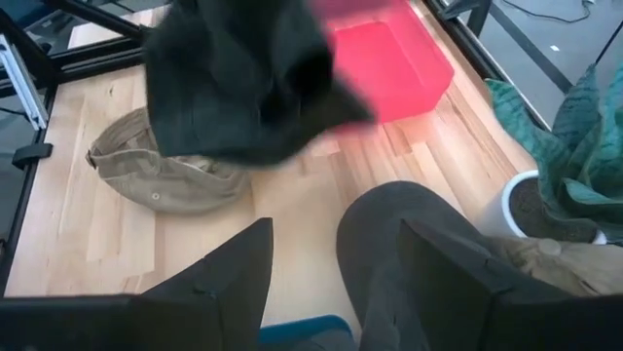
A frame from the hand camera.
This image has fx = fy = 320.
**Question:** To tap the tan hat at 185,184 on the edge nearest to the gripper, which edge should the gripper aim for, left or right as seen by the camera?
[A] right
[B] left
**Answer:** A

**Question:** Would someone who claims the plant at 576,151 lies right of the image centre be mistaken?
[A] yes
[B] no
**Answer:** B

**Question:** If the tan hat at 185,184 and the plant at 576,151 traded places, would the tan hat at 185,184 then be on the left or right of the plant at 576,151 in the photo?
[A] left
[B] right
**Answer:** B

